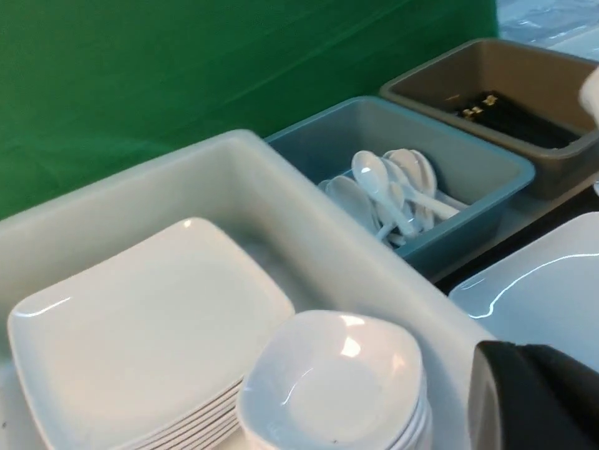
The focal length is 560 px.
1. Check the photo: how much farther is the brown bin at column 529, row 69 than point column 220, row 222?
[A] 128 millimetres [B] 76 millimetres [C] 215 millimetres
A
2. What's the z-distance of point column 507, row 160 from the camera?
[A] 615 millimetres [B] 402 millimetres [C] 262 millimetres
A
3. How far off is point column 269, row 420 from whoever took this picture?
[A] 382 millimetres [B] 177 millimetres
A
